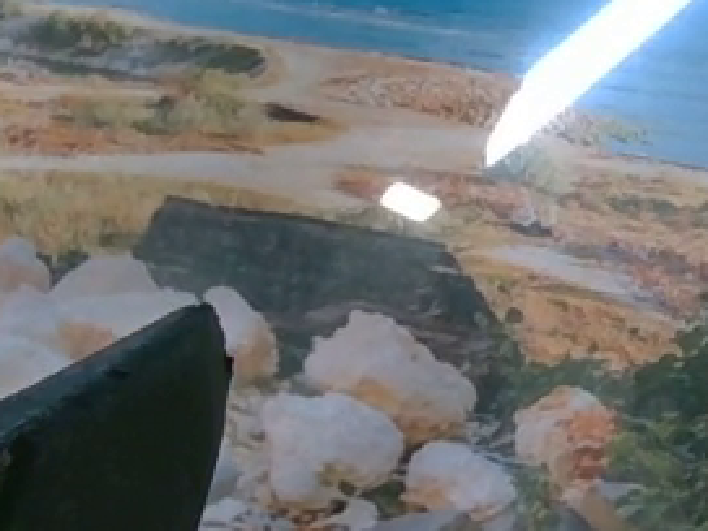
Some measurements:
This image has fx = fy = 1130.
The distance from the camera to point <566, 357> is 31.7 centimeters.
The scene depth at point <550, 404> is 32.5 centimeters.
Seen from the camera, of point <435, 428> and point <74, 449> the further one is point <435, 428>.
The scene depth at point <131, 134> is 30.3 centimeters.
The camera is separated from point <605, 245> by 29.6 centimeters.
The scene depth at point <277, 519> is 36.5 centimeters.
